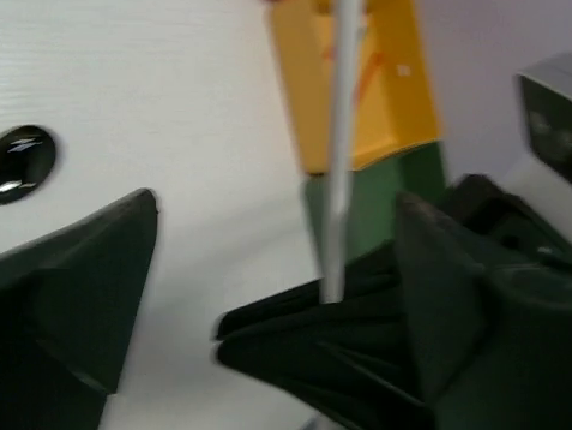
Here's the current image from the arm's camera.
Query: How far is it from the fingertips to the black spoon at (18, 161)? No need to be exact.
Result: From the end effector fingertips to the black spoon at (18, 161) it is 21 cm.
